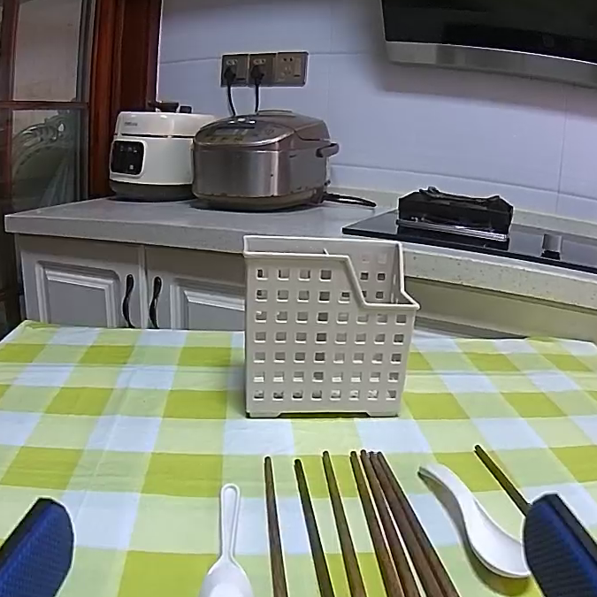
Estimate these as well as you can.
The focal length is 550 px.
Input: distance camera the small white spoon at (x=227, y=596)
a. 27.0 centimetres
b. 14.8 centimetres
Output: a. 27.0 centimetres
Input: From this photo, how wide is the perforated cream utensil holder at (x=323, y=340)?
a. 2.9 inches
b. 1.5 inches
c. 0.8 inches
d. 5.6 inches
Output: d. 5.6 inches
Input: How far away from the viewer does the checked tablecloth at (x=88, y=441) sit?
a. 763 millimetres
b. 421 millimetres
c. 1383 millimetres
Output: b. 421 millimetres
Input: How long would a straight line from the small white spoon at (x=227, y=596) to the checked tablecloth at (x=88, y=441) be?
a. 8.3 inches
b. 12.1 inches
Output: a. 8.3 inches
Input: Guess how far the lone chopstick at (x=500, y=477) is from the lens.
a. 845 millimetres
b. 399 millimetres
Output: b. 399 millimetres
